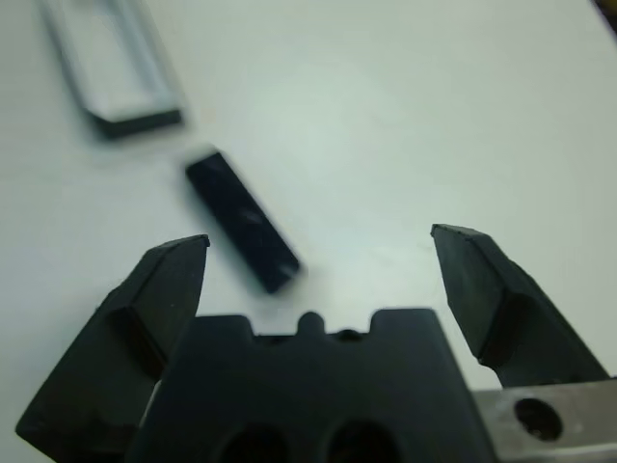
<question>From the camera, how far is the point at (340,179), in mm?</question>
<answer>Approximately 204 mm.</answer>
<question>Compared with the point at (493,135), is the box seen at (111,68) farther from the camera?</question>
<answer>No.</answer>
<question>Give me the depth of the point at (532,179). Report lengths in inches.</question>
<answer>Approximately 10.1 in.</answer>
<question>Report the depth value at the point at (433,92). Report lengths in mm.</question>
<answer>Approximately 245 mm.</answer>
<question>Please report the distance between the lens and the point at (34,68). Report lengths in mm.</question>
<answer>Approximately 161 mm.</answer>
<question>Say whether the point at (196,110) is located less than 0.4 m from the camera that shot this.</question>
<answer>Yes.</answer>
